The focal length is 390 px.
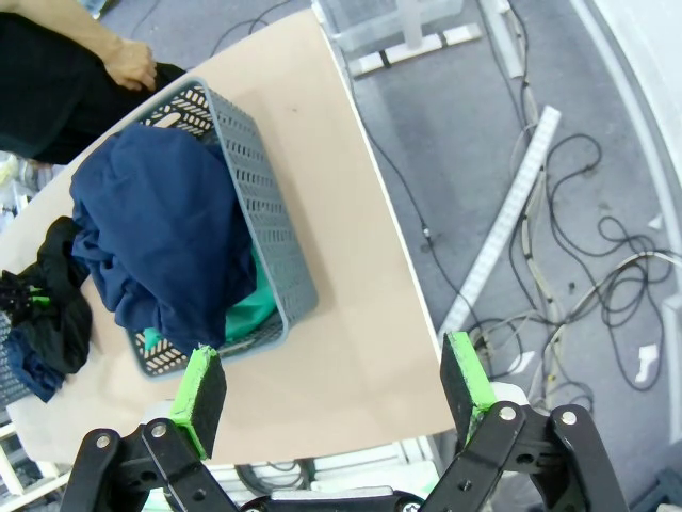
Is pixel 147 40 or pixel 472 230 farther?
pixel 147 40

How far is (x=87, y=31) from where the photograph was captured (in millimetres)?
522

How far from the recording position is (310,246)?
0.483 metres

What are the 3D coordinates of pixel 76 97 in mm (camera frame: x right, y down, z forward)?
(-526, -332, 595)

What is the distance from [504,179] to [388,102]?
1.608ft

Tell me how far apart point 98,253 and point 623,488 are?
1.958 metres

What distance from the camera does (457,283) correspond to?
1.315 m

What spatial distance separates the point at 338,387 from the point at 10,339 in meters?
0.655

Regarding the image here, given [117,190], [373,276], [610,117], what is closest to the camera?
[117,190]

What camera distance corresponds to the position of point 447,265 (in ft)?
4.331

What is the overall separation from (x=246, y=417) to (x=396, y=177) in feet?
3.331

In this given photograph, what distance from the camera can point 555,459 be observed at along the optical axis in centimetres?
8.2

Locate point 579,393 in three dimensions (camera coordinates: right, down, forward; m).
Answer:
(0.890, 0.479, 1.209)

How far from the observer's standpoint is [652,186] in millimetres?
1069

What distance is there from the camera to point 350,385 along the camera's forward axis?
487 millimetres

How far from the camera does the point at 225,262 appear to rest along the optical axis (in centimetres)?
35.5

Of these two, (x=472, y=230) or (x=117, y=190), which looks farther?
(x=472, y=230)

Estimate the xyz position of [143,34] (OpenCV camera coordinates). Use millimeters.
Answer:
(-1018, -1184, 1574)

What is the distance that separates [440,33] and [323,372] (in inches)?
49.79

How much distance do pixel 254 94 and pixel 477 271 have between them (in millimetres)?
1024

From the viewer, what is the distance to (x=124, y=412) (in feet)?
1.997

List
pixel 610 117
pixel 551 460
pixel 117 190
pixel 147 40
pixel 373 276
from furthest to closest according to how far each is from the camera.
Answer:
pixel 147 40
pixel 610 117
pixel 373 276
pixel 117 190
pixel 551 460

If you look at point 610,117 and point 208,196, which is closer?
point 208,196
